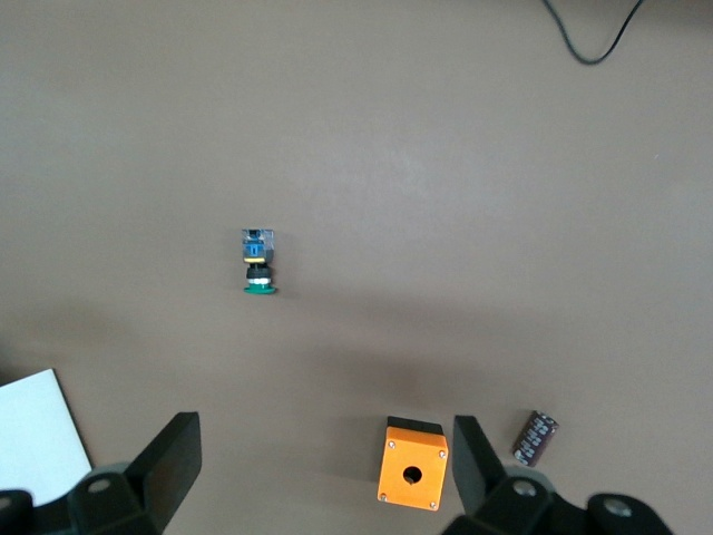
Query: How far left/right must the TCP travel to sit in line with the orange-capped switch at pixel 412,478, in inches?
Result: 3 right
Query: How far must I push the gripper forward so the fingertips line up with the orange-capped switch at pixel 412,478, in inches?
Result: 13
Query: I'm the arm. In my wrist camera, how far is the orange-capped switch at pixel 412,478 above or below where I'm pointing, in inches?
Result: 9 down
